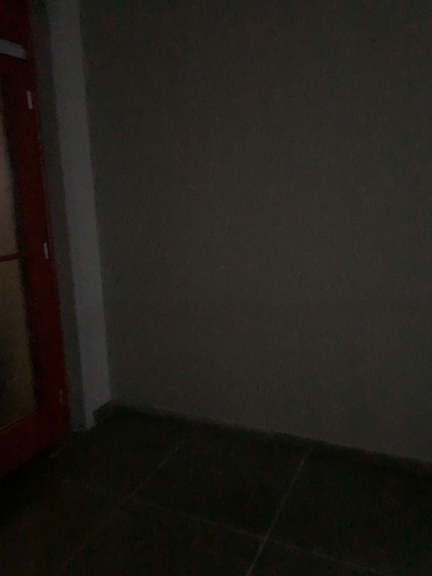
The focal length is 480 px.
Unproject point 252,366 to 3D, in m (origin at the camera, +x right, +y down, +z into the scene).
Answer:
(0.21, 0.48, 2.66)

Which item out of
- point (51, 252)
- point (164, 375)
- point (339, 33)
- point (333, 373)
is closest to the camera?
point (339, 33)

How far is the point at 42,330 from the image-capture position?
2648mm

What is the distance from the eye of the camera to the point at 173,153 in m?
2.61

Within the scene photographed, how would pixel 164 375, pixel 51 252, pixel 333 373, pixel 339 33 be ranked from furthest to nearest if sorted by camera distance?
pixel 164 375
pixel 51 252
pixel 333 373
pixel 339 33

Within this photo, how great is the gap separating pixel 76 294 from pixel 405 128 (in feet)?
6.35

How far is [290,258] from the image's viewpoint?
2.45m

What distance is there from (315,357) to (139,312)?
109 cm

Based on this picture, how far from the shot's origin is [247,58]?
7.64 ft

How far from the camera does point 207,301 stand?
2.70 metres

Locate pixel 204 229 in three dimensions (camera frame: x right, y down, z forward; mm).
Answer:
(-57, -287, 2617)

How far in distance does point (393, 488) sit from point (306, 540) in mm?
553

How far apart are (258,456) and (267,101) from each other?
1815 mm

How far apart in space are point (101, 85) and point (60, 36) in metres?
0.31

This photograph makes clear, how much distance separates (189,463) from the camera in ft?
8.10

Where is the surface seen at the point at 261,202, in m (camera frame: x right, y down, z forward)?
(0.24, -0.41, 2.45)

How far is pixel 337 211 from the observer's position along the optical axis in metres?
2.30

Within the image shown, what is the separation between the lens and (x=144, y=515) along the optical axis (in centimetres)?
210

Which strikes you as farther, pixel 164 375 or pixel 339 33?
pixel 164 375

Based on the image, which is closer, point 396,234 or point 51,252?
point 396,234

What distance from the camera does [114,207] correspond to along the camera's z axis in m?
2.84

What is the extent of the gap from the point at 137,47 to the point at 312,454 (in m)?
2.37
